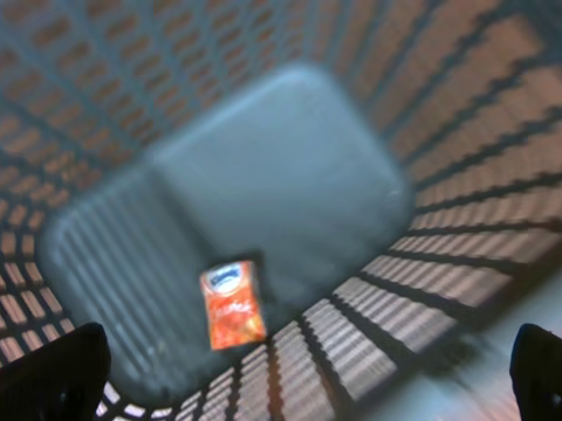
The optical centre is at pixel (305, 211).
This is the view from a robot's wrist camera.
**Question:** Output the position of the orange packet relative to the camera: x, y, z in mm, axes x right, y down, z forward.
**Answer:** (-70, 89, 366)

